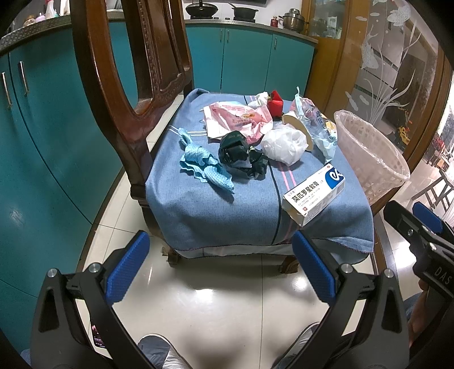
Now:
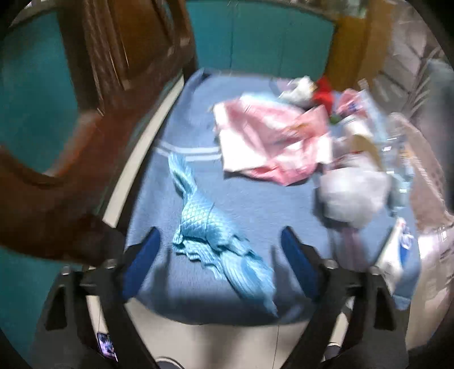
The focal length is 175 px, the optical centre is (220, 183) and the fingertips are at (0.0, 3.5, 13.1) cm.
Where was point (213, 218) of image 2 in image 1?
[200, 149]
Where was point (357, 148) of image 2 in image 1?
[285, 122]
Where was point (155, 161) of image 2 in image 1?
[168, 134]
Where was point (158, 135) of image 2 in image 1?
[170, 123]
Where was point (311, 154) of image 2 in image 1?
[257, 128]
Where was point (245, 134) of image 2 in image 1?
[220, 121]
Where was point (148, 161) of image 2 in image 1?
[164, 133]
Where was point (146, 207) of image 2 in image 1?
[164, 153]
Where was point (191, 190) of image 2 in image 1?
[190, 142]
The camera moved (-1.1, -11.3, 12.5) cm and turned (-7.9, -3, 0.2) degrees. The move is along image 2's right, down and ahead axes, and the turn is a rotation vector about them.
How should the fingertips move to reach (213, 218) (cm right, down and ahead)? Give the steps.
Same point in image 1: (200, 149)
Lens distortion: small
Without the rotation = (200, 149) rotated by (7.9, 3, -0.2) degrees = (209, 123)
Shift in y = 123 - 218 = -95 px
Pixels from centre = 123 - 183 = -60 px
Depth = (focal length * move down - pixels from centre * move ahead) / shift = (175 * (-11.3) - (-60) * 12.5) / (-95) = (-1977.5 - (-750)) / (-95) = -1227.5 / (-95) = 12.9 cm
Right of the camera = (x - centre x) * depth / focal length = (213 - 220) * 12.9 / 175 = -0.5 cm
Down from the camera = (y - centre y) * depth / focal length = (218 - 183) * 12.9 / 175 = 2.6 cm
From the fingertips = (right, down, depth) - fingertips = (-0.5, 2.6, 12.9) - (0.0, 3.5, 13.1) = (-0.5, -0.9, -0.2) cm
Is that point where the fingertips would close? yes
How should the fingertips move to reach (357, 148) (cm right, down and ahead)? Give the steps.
Same point in image 1: (285, 122)
Lens distortion: too large to triangulate
Depth: about 14.0 cm
Right of the camera: about 14.5 cm
Down from the camera: about -3.6 cm
From the fingertips = (right, down, depth) - fingertips = (14.5, -3.6, 14.0) - (0.0, 3.5, 13.1) = (14.5, -7.1, 0.9) cm
Is that point where the fingertips would close? no
